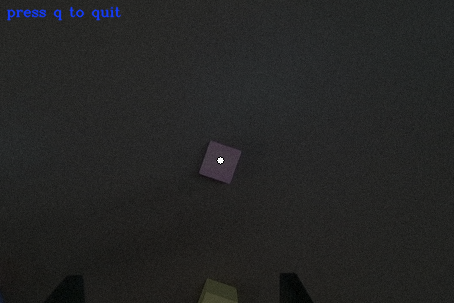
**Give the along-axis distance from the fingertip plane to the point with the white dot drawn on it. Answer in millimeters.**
432 mm

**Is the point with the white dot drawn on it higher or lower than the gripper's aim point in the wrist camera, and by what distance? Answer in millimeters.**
5 mm up

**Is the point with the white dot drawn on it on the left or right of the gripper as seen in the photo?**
Right

